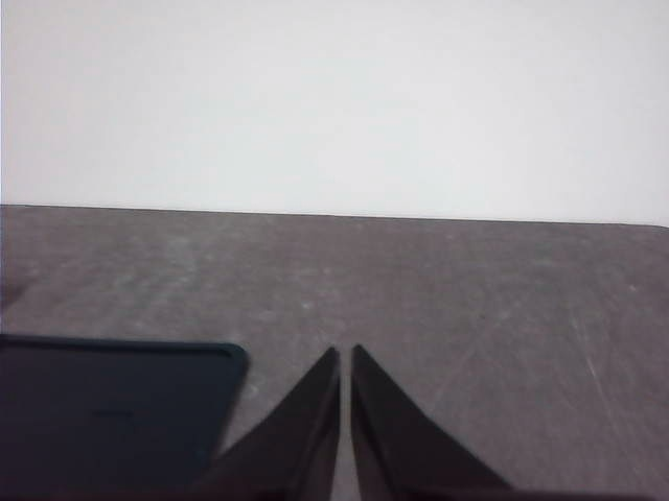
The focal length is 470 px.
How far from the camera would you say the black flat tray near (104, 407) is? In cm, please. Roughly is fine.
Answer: Approximately 36 cm
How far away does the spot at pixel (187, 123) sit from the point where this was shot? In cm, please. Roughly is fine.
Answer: Approximately 69 cm
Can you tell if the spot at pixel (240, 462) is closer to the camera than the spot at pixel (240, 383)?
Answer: Yes
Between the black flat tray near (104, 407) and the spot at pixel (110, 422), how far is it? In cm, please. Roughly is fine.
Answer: Approximately 2 cm
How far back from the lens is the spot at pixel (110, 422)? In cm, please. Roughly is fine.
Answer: Approximately 35 cm
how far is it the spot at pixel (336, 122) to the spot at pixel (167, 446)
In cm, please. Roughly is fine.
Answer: Approximately 49 cm
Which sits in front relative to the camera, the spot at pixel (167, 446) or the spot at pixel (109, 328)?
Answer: The spot at pixel (167, 446)
